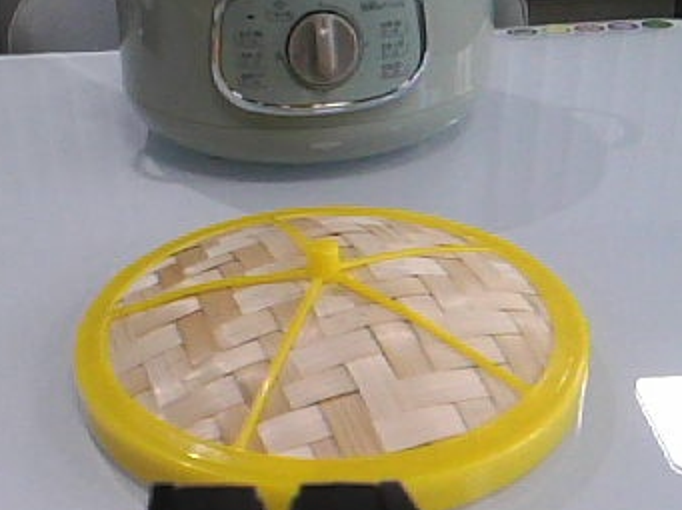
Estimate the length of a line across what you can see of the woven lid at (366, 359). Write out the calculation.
True size: about 20.7 cm
Edges: (79, 374), (586, 349)
Apparent size = sqrt((586 - 79)^2 + (374 - 349)^2) = 508 px
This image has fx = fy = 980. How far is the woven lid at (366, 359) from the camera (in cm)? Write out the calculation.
Depth = focal length * true size / apparent size = 980 * 20.7 / 508 = 39.9 cm
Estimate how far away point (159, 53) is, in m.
0.588
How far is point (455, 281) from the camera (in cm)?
42.7
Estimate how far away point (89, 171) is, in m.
0.634
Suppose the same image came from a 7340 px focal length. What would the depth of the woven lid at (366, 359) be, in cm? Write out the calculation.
Depth = focal length * true size / apparent size = 7340 * 20.7 / 508 = 299.1 cm
